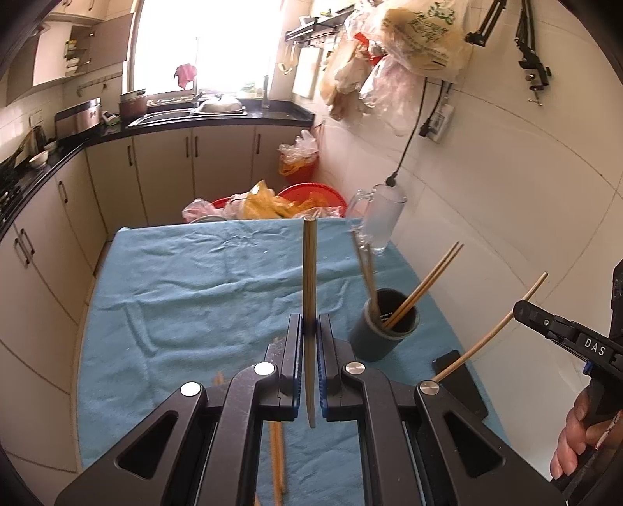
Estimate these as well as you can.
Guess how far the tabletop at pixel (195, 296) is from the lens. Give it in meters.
0.378

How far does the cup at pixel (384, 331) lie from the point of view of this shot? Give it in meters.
0.296

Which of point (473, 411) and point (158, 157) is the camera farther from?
point (158, 157)

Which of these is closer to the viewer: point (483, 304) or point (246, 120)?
point (483, 304)

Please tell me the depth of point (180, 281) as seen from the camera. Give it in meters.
0.394

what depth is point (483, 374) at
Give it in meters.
0.441

